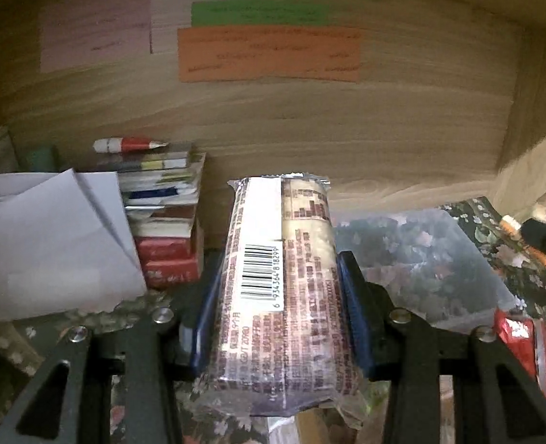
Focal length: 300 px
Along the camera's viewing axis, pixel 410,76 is 313 millimetres out.
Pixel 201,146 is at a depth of 330 millimetres.
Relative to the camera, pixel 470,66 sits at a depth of 309 millimetres.
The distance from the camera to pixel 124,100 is 279 millimetres.
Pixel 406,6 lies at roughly 255 millimetres from the camera.
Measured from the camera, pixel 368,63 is 299 millimetres away.
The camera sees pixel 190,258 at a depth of 295 millimetres.
